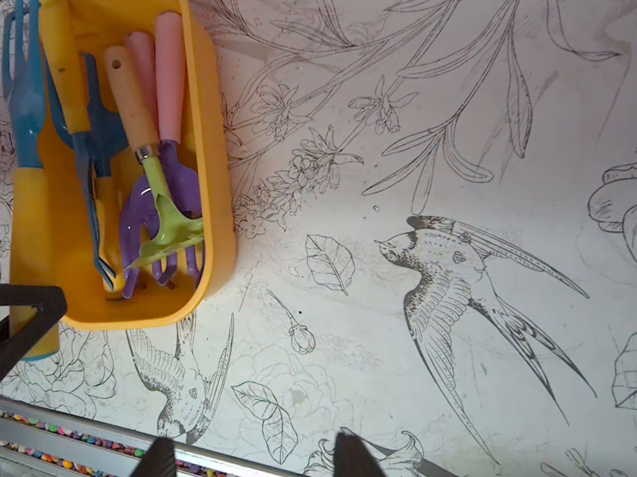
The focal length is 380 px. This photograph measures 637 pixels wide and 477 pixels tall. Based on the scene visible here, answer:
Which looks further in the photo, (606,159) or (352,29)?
(352,29)

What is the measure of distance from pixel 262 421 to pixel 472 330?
16.9cm

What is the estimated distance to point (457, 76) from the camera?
0.28 m

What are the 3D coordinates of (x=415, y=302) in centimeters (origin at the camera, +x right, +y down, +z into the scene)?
(6.4, 4.2, 28.2)

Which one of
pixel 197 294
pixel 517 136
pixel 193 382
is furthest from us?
pixel 193 382

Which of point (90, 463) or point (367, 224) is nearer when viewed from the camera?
point (367, 224)

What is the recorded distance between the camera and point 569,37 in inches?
10.41

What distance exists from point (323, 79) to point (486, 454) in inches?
10.51

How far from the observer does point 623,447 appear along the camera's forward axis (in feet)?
0.84

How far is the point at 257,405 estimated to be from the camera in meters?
0.31

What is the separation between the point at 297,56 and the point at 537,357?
0.836 feet

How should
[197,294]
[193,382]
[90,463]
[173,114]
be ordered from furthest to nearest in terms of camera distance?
[90,463] → [193,382] → [173,114] → [197,294]

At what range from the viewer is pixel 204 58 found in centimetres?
27.5

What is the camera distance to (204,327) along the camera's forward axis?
12.55 inches

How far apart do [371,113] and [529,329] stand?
16.8 centimetres

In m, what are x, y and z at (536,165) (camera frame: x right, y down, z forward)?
(0.133, -0.042, 0.268)

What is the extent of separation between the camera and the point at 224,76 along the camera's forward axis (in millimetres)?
316

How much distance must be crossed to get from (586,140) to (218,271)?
0.24 metres

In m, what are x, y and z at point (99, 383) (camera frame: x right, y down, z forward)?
(-0.214, 0.132, 0.344)

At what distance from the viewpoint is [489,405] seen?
0.27 m

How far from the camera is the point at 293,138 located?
30.3 centimetres

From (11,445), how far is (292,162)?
1.390ft

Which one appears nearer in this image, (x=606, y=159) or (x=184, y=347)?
(x=606, y=159)
